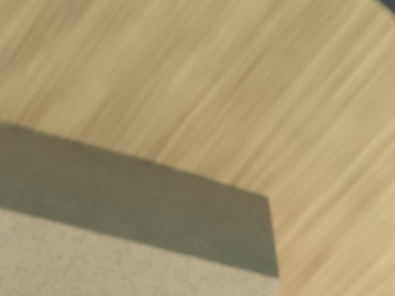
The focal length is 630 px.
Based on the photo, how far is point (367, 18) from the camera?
29.9 centimetres

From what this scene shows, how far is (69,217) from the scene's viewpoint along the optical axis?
25.6 centimetres

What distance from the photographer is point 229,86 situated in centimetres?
31.3

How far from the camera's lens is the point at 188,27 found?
30.5 centimetres

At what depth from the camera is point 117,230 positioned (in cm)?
25.6

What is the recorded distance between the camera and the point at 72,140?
0.33 m

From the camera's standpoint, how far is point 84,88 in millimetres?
317

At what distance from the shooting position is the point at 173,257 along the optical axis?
252 millimetres
